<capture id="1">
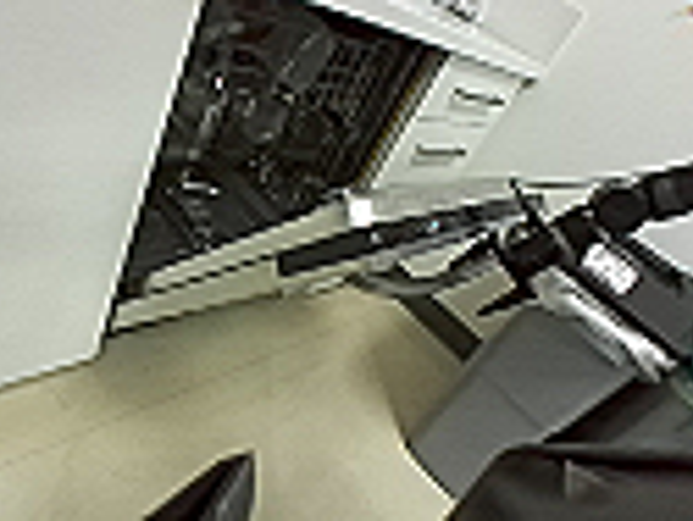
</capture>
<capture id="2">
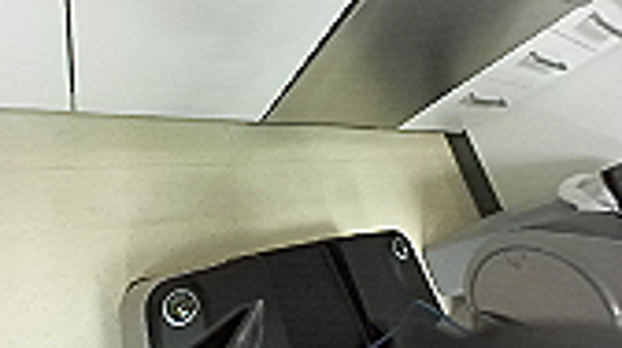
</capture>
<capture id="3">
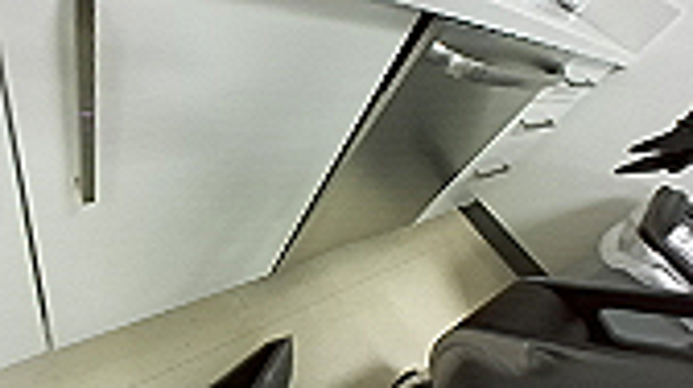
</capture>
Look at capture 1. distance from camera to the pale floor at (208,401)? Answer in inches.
Approximately 45.0 in.
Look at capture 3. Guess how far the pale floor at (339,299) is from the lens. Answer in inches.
Approximately 46.2 in.
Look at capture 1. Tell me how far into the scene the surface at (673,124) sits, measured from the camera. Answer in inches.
Approximately 51.6 in.
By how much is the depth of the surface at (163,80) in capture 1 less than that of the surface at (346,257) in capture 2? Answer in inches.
4.7 in.
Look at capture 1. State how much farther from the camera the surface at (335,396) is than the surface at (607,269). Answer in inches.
Approximately 15.7 in.
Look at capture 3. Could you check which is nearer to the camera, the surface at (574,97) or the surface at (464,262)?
The surface at (574,97).
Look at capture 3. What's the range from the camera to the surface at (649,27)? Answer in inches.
Approximately 48.5 in.
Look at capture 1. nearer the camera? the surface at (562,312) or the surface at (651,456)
The surface at (651,456).
